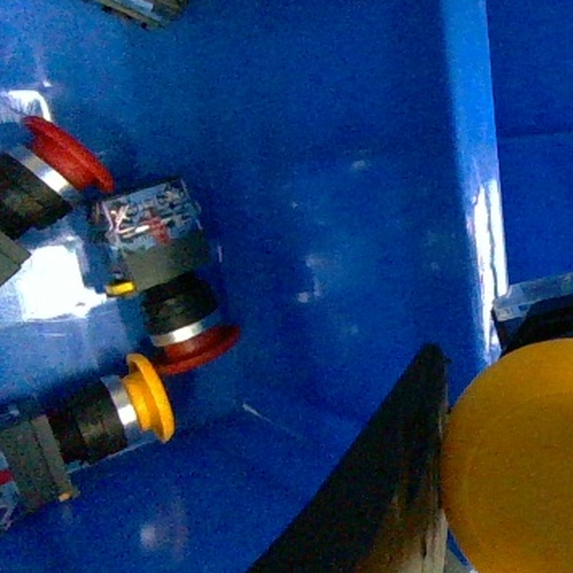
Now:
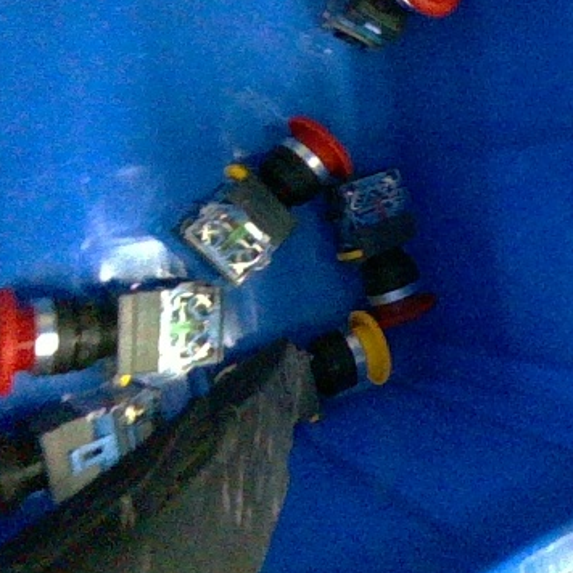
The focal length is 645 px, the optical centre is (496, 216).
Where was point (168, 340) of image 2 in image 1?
out of view
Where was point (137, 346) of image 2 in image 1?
out of view
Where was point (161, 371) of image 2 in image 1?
out of view
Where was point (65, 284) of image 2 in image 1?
out of view
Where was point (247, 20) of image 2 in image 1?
out of view
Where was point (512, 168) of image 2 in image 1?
[315, 183]
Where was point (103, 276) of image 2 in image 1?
out of view
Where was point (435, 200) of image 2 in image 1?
[235, 214]
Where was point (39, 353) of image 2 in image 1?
out of view
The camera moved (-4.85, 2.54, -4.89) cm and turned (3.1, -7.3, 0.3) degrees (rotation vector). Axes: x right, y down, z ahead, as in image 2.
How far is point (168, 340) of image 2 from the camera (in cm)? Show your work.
Same point in image 1: out of view, so can't triangulate
Depth by eye ≈ 26.6 cm
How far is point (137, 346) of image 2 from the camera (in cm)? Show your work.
Same point in image 1: out of view, so can't triangulate
Depth by eye ≈ 25.7 cm
